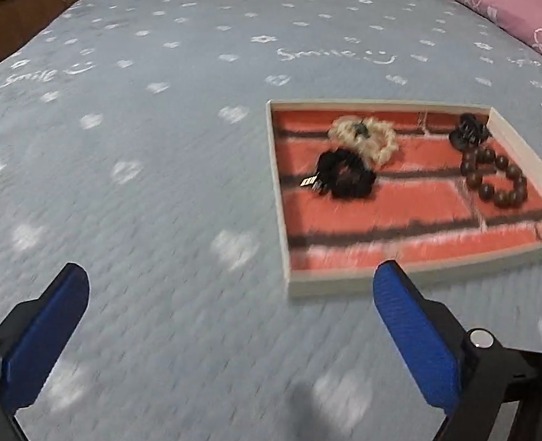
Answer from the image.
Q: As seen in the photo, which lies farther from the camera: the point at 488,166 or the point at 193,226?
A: point at 488,166
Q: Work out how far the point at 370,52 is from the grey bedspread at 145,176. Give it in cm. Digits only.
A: 52.0
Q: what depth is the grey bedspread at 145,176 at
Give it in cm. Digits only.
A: 34.6
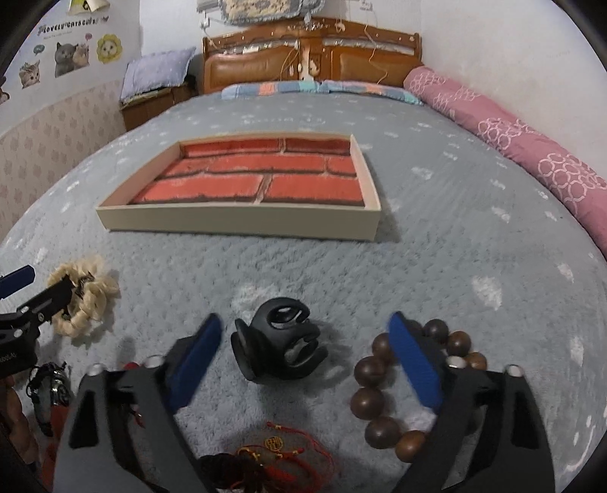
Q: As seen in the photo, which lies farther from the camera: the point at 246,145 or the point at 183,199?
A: point at 246,145
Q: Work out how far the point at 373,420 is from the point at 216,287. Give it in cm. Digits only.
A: 14.3
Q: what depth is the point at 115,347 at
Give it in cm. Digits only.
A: 12.5
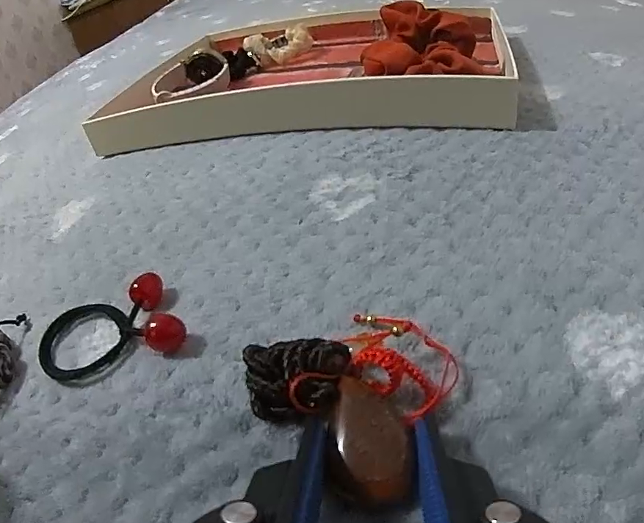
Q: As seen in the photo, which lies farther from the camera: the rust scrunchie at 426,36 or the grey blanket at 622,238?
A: rust scrunchie
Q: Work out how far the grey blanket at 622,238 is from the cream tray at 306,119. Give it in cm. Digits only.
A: 20.0
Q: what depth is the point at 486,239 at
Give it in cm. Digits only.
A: 18.2
